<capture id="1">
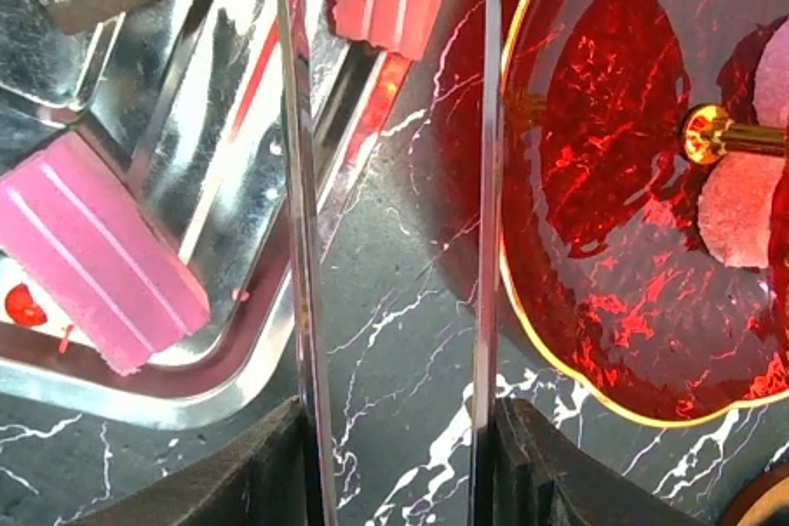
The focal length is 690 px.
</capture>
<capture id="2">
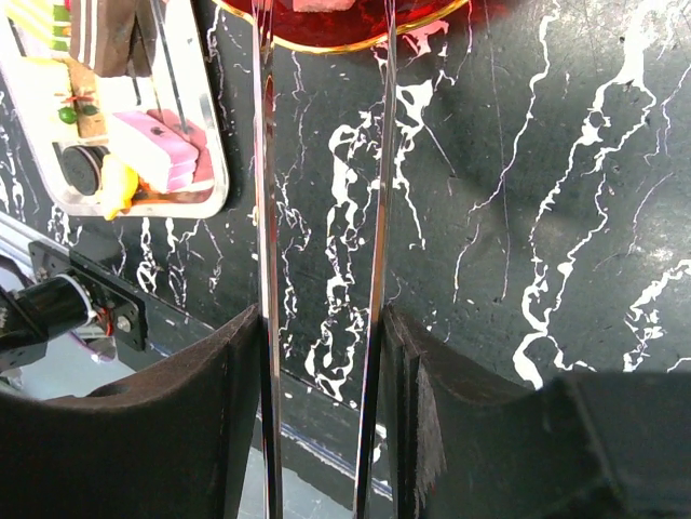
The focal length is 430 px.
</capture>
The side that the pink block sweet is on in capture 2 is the left.
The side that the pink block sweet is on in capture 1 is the left.
